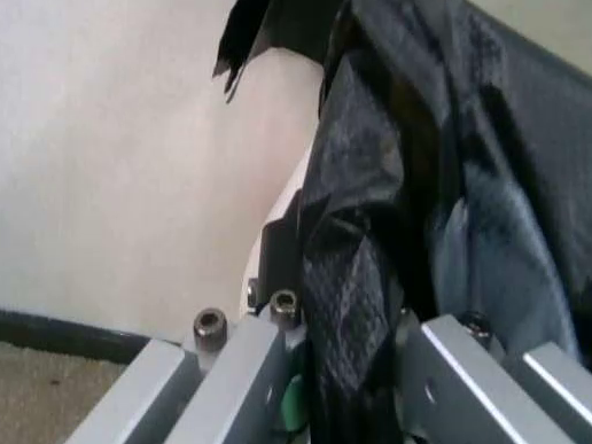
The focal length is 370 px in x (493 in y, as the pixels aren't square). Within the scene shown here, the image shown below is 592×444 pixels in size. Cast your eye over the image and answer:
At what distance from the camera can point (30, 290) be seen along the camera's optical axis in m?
0.44

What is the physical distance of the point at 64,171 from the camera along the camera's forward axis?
34.9cm

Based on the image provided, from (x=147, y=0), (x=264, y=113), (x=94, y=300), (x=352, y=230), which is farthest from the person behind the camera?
(x=94, y=300)

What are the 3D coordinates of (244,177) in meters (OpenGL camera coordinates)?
(-0.052, 0.034, -0.377)

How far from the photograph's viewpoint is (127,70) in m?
0.30

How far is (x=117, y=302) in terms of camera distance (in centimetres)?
46.4

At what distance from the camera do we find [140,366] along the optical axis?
7.6cm

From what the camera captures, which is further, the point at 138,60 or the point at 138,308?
the point at 138,308

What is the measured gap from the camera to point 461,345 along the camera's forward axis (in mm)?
81

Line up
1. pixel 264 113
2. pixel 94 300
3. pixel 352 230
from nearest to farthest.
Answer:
pixel 352 230 < pixel 264 113 < pixel 94 300

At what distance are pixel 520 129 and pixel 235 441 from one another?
0.295 ft

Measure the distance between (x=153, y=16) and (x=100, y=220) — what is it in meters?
0.19

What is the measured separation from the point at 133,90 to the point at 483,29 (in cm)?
28.7

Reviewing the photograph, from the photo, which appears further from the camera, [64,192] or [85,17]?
[64,192]

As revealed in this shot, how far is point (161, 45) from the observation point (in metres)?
0.29

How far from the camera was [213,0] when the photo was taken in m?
0.28

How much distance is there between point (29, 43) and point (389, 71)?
0.30 meters

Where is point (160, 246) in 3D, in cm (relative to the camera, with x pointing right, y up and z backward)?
(-15.4, -2.1, -41.6)

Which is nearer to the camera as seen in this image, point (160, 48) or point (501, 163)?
point (501, 163)

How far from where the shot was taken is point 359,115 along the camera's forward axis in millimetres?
108

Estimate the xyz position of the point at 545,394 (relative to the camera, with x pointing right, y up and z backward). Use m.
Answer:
(0.050, -0.026, -0.076)

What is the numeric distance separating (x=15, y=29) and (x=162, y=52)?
4.33 inches

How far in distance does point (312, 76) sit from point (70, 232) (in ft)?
0.94
